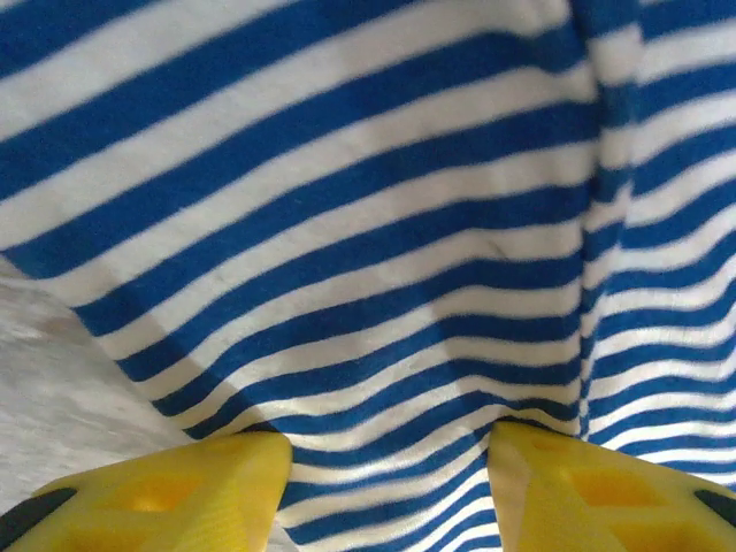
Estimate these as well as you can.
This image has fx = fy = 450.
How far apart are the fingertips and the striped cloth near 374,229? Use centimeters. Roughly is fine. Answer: 5 centimeters
